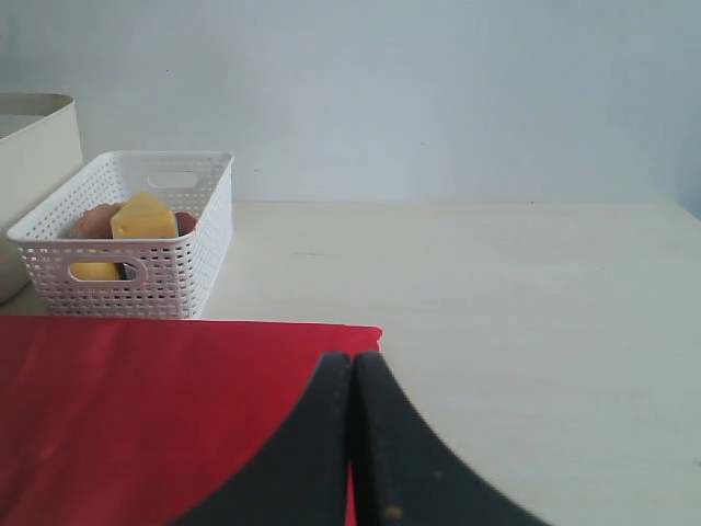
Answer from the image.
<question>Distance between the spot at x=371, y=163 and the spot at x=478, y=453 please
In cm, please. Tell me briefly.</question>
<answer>A string stretched from the spot at x=371, y=163 to the spot at x=478, y=453 would measure 40.9 cm.</answer>
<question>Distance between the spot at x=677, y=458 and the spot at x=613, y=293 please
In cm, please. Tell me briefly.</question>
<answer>A string stretched from the spot at x=677, y=458 to the spot at x=613, y=293 would measure 19.6 cm.</answer>
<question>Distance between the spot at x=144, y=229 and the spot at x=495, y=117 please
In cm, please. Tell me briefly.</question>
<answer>A string stretched from the spot at x=144, y=229 to the spot at x=495, y=117 would measure 42.2 cm.</answer>
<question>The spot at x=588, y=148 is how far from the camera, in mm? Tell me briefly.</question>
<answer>The spot at x=588, y=148 lies at roughly 669 mm from the camera.</answer>
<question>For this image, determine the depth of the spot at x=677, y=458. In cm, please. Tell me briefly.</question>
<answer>From the lens, the spot at x=677, y=458 is about 35.2 cm away.</answer>
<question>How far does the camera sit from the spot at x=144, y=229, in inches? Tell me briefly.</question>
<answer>The spot at x=144, y=229 sits 18.3 in from the camera.</answer>
